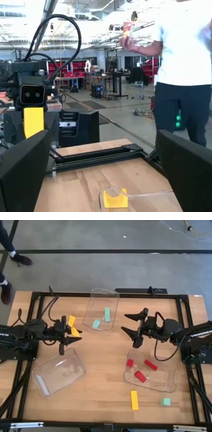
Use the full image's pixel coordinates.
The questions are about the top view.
Query: Estimate the sideways and vertical offset of the yellow block @ (114, 198) from the gripper's line of sight. Give it in centimeters. Return JSON. Count left and down as positive.
Result: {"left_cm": -5.0, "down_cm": 31.0}
Query: what's the forward distance to the yellow block @ (114, 198) from the fingertips along the approach axis
Give it in centimeters. Return JSON.
Result: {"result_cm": 24.3}
